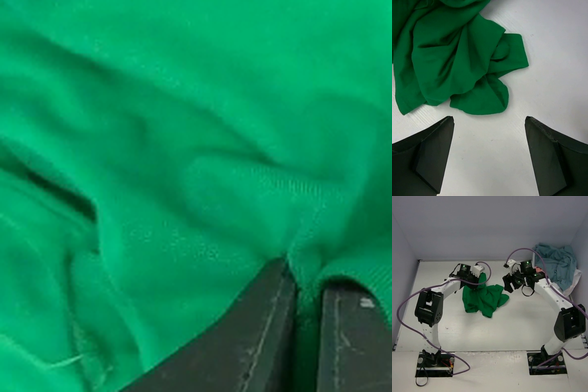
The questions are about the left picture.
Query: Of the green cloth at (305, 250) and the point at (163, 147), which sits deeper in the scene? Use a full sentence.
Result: Comparing how far the green cloth at (305, 250) and the point at (163, 147) are from the camera, the farther is the point at (163, 147).
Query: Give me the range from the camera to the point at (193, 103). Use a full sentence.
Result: The z-distance from the camera to the point at (193, 103) is 16 centimetres.
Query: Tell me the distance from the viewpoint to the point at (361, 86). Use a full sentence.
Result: The camera sees the point at (361, 86) at a depth of 15 centimetres.
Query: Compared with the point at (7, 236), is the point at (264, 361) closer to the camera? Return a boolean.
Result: True
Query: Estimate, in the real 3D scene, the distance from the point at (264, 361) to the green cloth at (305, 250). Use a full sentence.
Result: The distance of the point at (264, 361) from the green cloth at (305, 250) is about 5 centimetres.
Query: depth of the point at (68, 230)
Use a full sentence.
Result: The depth of the point at (68, 230) is 17 centimetres.
